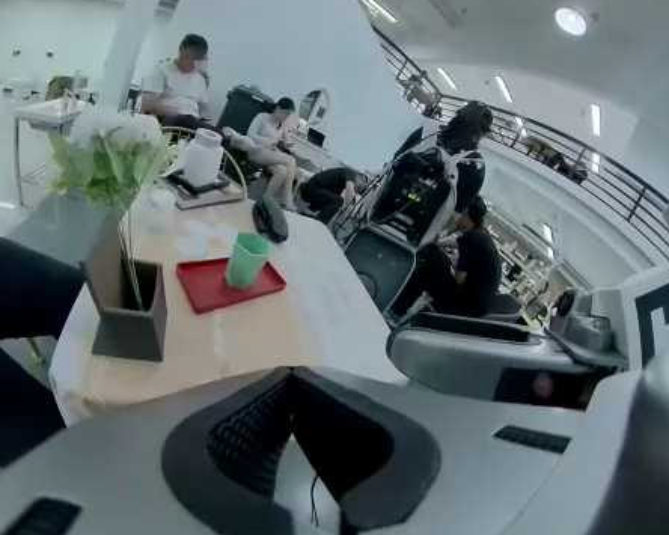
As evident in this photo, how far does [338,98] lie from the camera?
3.072 m

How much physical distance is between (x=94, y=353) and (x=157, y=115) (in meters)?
1.742

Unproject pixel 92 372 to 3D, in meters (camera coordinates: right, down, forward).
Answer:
(-0.261, 0.126, 0.154)

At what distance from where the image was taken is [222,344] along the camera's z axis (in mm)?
292

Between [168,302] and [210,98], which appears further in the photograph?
[210,98]

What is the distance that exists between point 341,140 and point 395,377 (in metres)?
3.838

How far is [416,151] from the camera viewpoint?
1.004 metres

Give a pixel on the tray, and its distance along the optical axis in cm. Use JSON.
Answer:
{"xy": [213, 288], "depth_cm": 35.1}

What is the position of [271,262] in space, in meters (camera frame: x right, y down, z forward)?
(-0.142, -0.010, 0.507)

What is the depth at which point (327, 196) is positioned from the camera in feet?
7.962

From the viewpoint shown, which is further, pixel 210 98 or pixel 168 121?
pixel 210 98

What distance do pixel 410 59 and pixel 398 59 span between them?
351 millimetres

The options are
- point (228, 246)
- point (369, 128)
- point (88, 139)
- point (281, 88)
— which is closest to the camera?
point (88, 139)

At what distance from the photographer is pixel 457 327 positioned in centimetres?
18.3

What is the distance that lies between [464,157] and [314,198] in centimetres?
170.2

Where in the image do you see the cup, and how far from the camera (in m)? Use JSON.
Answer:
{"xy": [249, 259], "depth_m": 0.351}

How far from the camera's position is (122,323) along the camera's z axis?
160 mm

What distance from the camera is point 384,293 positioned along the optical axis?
1.137m

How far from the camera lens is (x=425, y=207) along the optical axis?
3.421ft
